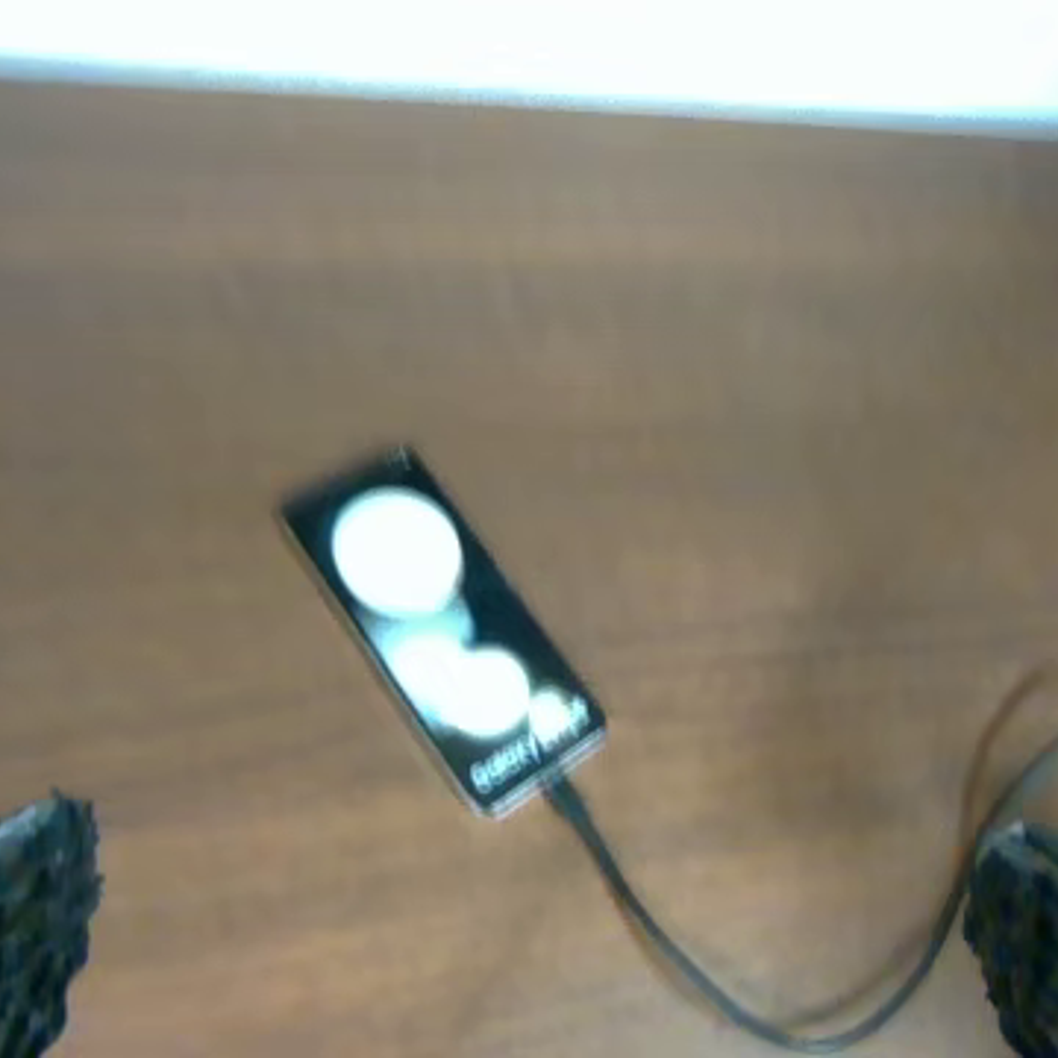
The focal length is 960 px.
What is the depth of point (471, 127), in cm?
57.8
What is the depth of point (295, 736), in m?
0.386
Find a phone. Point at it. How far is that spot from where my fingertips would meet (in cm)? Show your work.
Where the fingertips would meet: at (544, 868), depth ≈ 9.5 cm
Phone: at (489, 692), depth ≈ 41.0 cm
Ahead = object depth - fingertip depth = 41.0 - 9.5 = 31.5 cm
Right of the fingertips ≈ -2.7 cm
Down from the fingertips ≈ 3.5 cm
Distance = √(ahead² + right² + down²) = √(31.5² + (-2.7)² + 3.5²) = 31.8 cm
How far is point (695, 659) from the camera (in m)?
0.447
